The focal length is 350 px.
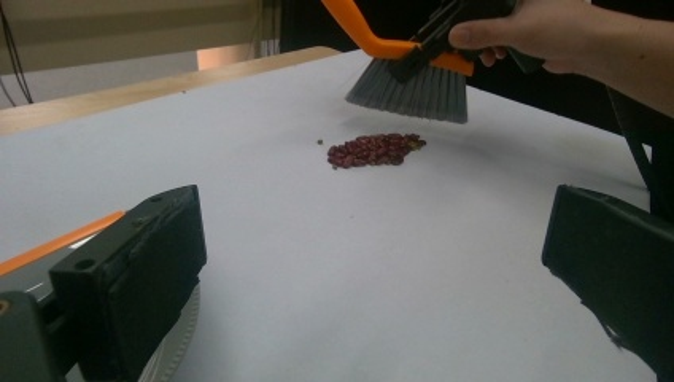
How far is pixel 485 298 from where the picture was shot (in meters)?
0.23

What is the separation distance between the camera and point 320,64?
58.6cm

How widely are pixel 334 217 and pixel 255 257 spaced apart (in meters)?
0.07

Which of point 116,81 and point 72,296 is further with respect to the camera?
point 116,81

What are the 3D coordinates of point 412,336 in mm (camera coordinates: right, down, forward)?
(44, 86, 202)

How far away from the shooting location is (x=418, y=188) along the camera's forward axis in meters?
0.33

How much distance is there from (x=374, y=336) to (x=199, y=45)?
5.637 feet

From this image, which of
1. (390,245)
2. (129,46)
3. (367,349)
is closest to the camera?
(367,349)

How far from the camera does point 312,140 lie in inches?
14.64

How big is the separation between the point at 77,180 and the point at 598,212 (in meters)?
0.33

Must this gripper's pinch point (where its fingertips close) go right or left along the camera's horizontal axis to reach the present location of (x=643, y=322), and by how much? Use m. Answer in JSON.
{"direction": "right", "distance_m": 0.049}

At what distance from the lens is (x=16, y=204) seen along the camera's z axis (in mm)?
242

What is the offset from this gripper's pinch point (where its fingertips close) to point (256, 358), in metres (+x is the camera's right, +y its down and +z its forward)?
(-0.052, 0.086, 0.068)

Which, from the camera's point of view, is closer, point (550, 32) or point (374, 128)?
point (550, 32)

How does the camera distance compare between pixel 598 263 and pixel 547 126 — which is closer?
pixel 598 263

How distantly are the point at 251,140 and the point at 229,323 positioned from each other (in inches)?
8.18

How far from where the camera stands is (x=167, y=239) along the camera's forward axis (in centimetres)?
7.2

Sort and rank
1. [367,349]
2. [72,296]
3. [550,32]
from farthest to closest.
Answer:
[550,32]
[367,349]
[72,296]

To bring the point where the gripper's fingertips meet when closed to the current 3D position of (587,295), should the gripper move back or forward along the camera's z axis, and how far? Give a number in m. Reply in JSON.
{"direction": "back", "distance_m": 0.034}

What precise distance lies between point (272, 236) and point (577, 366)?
0.679 feet

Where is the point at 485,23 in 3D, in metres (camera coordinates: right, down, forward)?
(0.131, -0.149, 0.303)

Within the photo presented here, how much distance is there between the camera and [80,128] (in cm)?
33.3

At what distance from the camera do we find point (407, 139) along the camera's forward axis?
1.306ft

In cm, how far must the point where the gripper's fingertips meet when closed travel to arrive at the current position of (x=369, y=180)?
21.5

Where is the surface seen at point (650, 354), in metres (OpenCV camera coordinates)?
(0.059, 0.030, 0.064)

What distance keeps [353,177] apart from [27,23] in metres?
1.45

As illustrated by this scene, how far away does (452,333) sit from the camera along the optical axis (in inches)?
8.16
